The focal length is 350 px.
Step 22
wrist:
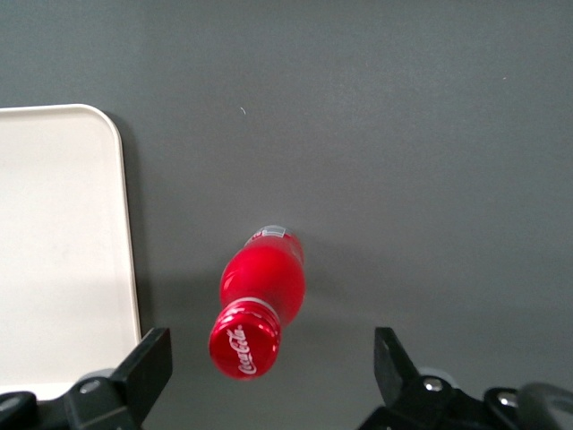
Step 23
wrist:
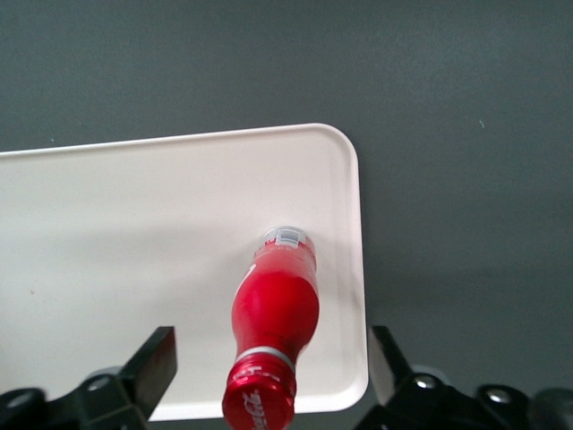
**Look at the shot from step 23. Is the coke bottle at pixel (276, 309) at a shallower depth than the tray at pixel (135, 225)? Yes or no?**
Yes.

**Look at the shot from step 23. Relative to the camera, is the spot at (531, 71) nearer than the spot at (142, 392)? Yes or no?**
No.

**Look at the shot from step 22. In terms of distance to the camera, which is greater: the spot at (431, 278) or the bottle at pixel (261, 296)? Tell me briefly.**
Probably the spot at (431, 278).

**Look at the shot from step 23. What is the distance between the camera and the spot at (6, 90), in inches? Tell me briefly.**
11.2 inches from the camera.

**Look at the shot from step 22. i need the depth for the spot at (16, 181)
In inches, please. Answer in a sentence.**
It's 12.3 inches away.

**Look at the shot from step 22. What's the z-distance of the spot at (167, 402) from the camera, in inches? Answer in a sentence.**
The camera is 13.0 inches from the spot at (167, 402).

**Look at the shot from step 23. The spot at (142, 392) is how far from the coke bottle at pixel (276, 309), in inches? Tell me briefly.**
About 2.7 inches, straight-line.

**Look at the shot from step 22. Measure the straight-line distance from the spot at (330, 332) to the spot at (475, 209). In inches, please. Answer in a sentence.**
They're about 6.9 inches apart.

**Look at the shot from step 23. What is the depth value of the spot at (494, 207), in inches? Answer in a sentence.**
It's about 11.8 inches away.

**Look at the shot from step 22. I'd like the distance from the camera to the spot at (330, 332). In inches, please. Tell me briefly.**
Close to 12.8 inches.

